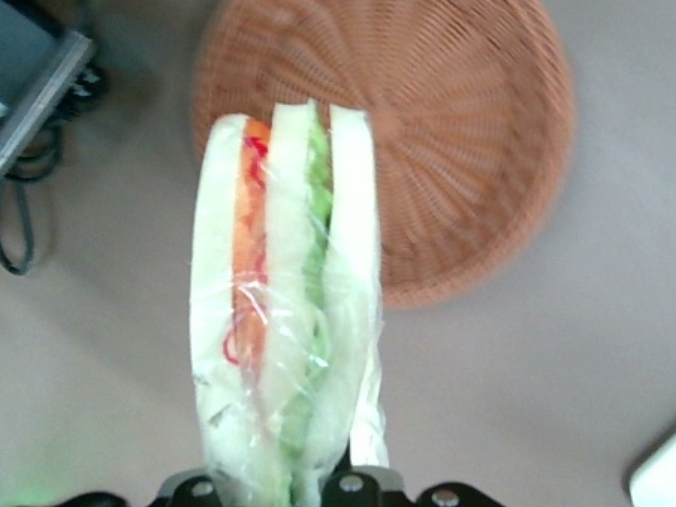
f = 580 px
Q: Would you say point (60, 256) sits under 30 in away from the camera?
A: Yes
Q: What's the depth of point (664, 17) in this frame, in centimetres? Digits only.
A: 43.0
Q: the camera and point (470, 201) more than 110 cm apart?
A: No
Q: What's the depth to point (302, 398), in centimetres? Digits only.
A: 13.7
